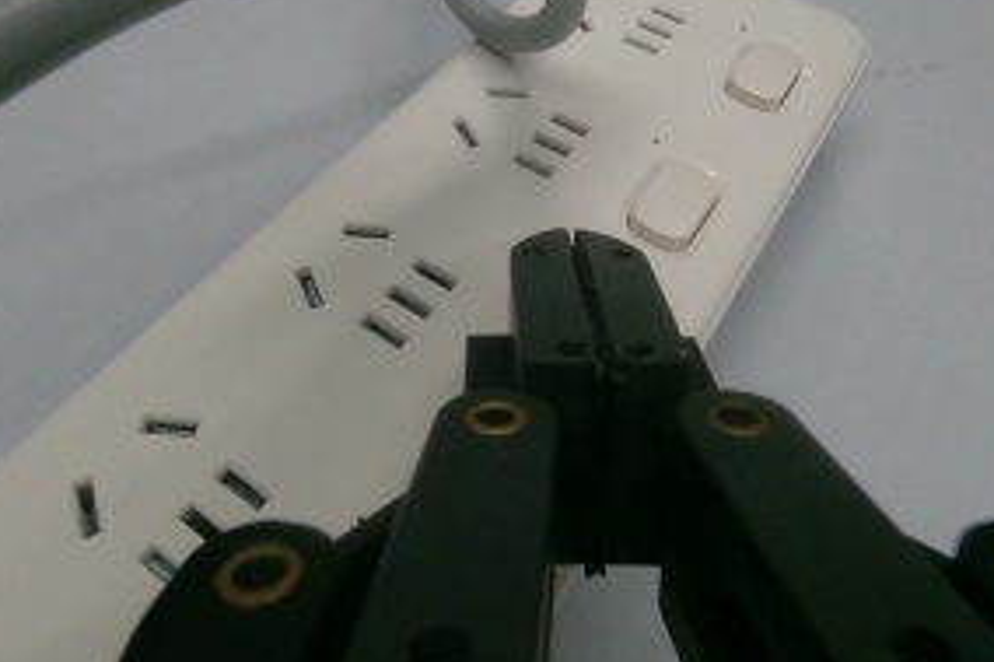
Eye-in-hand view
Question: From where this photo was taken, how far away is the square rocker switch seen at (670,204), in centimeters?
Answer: 13.0

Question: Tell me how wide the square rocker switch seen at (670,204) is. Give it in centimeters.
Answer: 1.1

